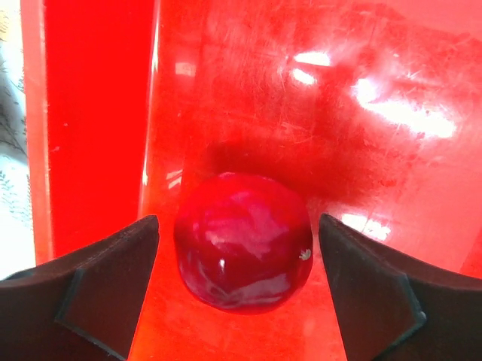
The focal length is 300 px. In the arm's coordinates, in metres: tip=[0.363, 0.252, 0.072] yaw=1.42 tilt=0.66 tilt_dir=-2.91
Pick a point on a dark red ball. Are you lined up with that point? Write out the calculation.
Dark red ball: at (243, 241)
Spot straight below the gripper: (238, 221)
Gap right in the picture ≈ 0.007 m
Gap up in the picture ≈ -0.002 m
Picture right, in the arm's axes = (cos(yaw), sin(yaw)) = (cos(1.42), sin(1.42)) = (0.150, 0.989)
Picture up, in the arm's axes = (-sin(yaw), cos(yaw)) = (-0.989, 0.150)
Move = gap right × picture right + gap up × picture up = 0.007 × (0.150, 0.989) + (-0.002) × (-0.989, 0.150) = (0.003, 0.007) m
Target = tip + move = (0.363, 0.252) + (0.003, 0.007) = (0.366, 0.259) m
Distance to move = √(0.003² + 0.007²) = 0.008 m
Lined up (within 0.02 m)? 0.008 < 0.02, so yes
